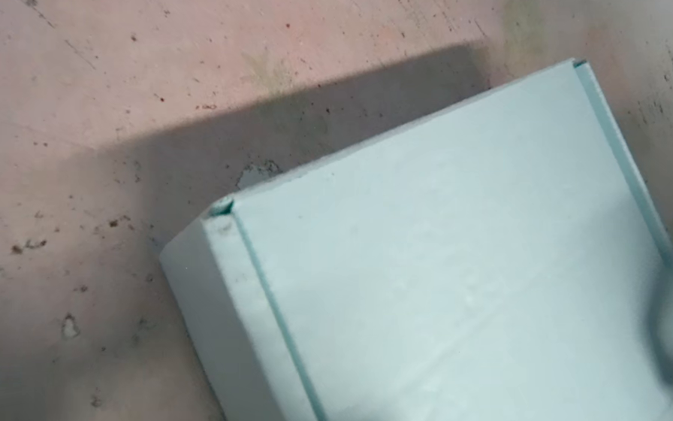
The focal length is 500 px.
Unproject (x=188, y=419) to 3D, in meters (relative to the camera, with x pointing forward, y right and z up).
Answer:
(0.124, -0.037, -0.048)

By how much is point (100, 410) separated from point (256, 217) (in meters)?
0.059

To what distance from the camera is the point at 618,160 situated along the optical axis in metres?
0.185

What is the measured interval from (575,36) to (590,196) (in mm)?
140

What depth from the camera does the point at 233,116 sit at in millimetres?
151

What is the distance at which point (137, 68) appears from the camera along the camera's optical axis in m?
0.138

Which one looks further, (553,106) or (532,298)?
(553,106)

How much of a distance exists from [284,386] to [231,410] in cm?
3.4

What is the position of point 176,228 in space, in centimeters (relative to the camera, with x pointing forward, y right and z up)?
(13.3, -4.4, -0.5)

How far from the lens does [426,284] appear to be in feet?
0.398

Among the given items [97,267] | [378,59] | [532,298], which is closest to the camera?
[97,267]

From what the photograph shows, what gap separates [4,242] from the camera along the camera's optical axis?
110 mm

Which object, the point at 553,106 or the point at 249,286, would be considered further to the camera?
the point at 553,106

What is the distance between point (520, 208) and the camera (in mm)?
149

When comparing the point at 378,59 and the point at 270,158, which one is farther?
the point at 378,59

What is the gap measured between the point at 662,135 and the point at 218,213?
291mm

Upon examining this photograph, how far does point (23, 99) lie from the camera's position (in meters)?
0.119

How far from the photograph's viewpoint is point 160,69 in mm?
141

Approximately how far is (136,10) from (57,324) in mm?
84

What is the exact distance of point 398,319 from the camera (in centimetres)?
11.4

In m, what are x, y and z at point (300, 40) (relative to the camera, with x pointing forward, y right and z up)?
(0.173, -0.014, 0.054)

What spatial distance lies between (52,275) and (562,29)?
26.1 centimetres

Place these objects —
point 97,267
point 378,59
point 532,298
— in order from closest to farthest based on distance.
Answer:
1. point 97,267
2. point 532,298
3. point 378,59
